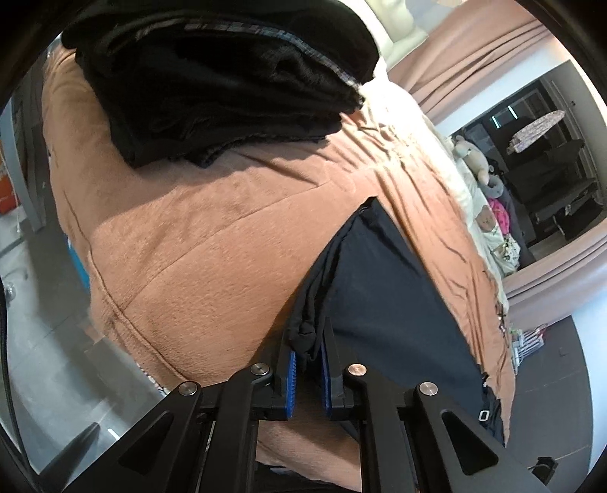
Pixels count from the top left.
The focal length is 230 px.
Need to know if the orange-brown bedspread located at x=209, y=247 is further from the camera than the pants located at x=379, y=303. Nope.
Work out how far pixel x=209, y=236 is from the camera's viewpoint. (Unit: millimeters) ~138 mm.
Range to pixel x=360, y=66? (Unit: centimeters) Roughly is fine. ~17 cm.
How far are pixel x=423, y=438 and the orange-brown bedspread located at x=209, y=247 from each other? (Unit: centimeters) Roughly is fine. ~14 cm.
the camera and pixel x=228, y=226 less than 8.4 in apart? Yep.
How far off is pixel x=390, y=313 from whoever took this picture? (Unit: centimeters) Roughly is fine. ~22 cm.
